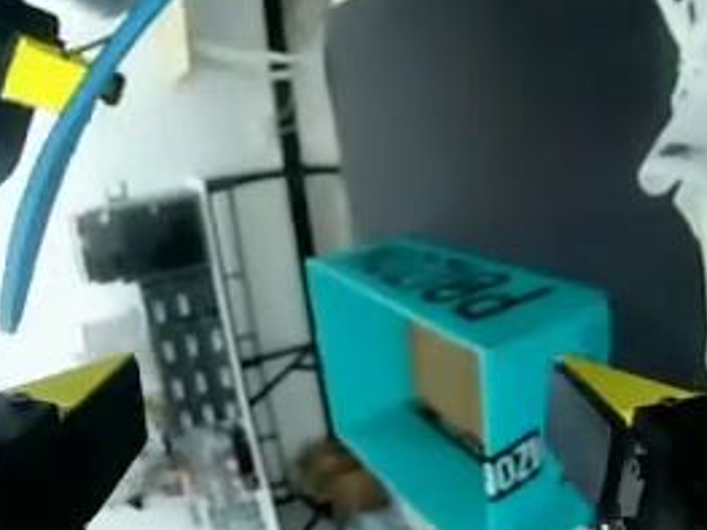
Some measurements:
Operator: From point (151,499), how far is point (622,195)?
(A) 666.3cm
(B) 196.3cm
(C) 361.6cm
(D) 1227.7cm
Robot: C
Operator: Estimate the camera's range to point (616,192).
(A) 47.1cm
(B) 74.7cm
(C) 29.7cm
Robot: A
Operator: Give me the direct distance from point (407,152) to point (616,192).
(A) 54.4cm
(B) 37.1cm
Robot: B
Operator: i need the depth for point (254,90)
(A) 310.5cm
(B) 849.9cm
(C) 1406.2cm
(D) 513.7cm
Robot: A
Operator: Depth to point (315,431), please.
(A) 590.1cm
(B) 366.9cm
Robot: B
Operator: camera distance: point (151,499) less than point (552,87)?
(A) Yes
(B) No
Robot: B
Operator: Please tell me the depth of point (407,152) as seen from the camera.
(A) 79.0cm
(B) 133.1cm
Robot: A
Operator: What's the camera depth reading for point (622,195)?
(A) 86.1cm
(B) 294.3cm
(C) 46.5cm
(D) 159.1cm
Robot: C
